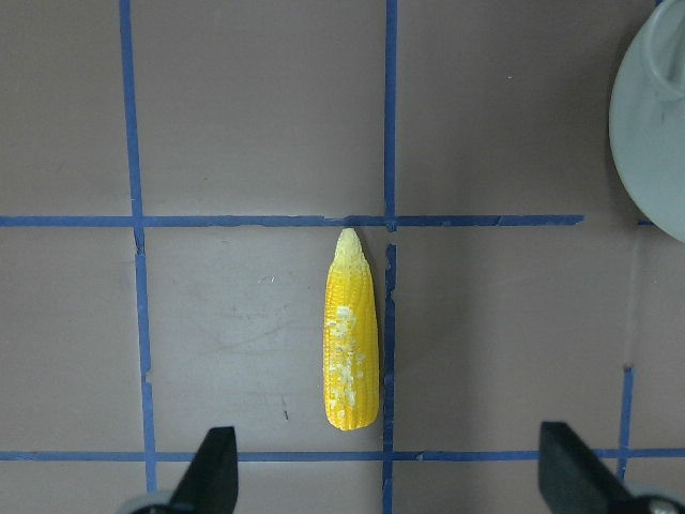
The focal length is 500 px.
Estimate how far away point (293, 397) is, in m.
0.49
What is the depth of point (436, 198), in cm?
46.9
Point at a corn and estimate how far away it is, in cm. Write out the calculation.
Pixel: (350, 329)
Edge pixels: (351, 228), (351, 428)
Span in pixels = 428 - 228 = 200 px
Actual span: about 18.2 cm
Distance = focal length * actual span / span in pixels = 500 * 18.2 / 200 = 45.5 cm
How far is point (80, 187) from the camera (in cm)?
46.4
